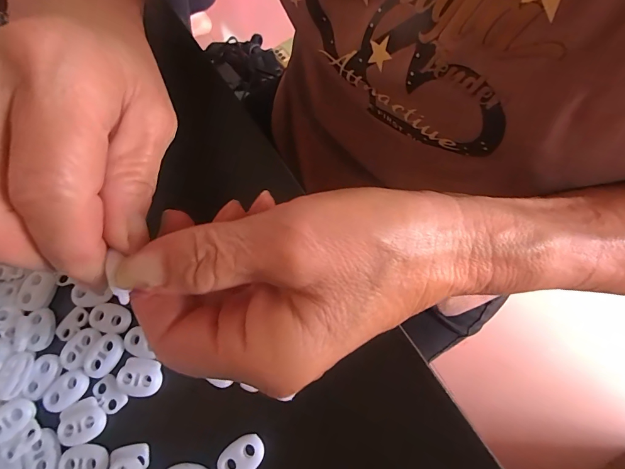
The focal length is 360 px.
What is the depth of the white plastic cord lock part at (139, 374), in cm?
18.3
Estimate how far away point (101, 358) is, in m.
0.186
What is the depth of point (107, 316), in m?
0.192
